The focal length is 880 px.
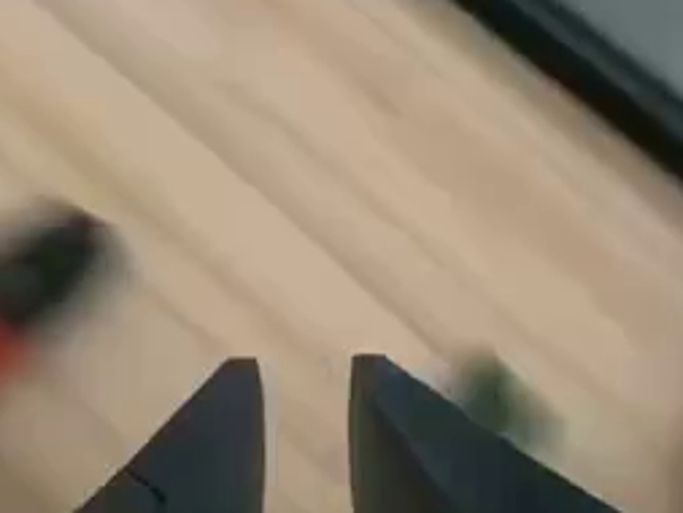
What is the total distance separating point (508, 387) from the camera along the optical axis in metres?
0.287

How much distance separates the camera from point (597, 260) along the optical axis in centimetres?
32.4

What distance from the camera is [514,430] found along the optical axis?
0.919 ft

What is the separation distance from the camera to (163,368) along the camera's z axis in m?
0.252

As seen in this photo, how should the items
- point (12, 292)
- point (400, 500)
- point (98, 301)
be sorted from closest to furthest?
point (400, 500), point (12, 292), point (98, 301)

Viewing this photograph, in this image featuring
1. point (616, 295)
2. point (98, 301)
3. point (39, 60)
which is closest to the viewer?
point (98, 301)

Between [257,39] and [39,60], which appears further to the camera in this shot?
[257,39]

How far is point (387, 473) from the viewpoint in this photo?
0.088 meters

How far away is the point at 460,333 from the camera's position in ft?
0.955

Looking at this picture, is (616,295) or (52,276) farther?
(616,295)

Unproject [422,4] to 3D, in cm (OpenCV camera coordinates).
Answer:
(3.1, -10.1, 35.6)

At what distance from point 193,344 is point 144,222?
4.3cm

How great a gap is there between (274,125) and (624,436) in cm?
15.4

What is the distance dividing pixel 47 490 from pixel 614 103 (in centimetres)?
25.5

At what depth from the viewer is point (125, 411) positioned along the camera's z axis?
0.242 meters

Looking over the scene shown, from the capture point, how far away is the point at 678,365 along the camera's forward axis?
31.5 cm

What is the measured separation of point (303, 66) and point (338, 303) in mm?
95

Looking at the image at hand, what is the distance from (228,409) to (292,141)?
8.83 inches

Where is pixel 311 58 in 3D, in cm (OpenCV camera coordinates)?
(-1.2, -7.4, 32.4)

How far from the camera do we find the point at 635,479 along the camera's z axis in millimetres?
288

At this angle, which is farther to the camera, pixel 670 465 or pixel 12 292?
pixel 670 465

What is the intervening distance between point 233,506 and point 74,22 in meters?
0.265

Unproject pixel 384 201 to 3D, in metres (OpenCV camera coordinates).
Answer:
(0.014, -0.019, 0.305)
